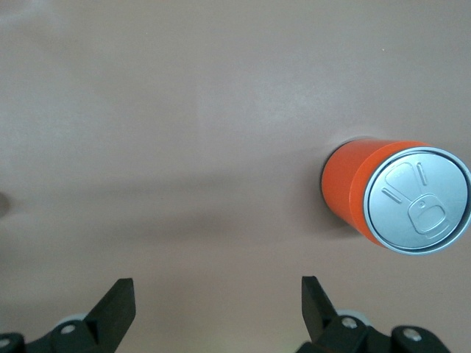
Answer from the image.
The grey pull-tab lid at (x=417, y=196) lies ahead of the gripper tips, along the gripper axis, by 25.1 cm.
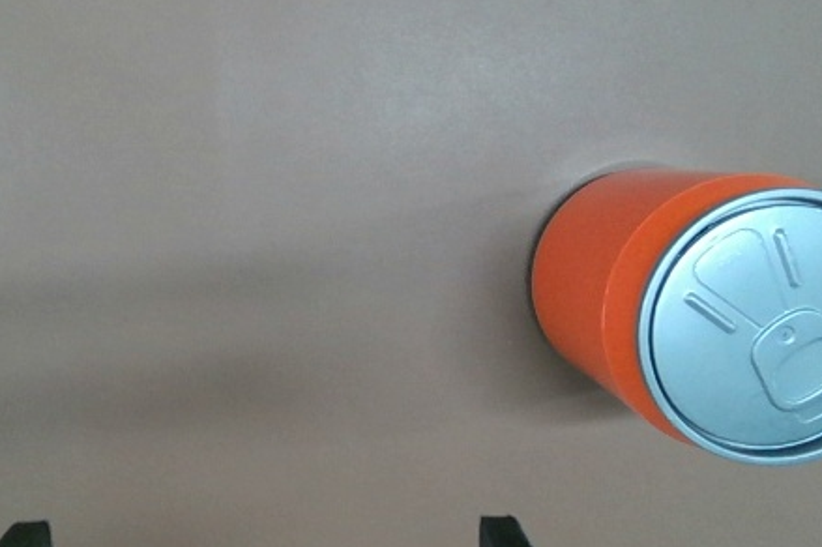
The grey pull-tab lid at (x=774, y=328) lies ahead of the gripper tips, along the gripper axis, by 25.2 cm.
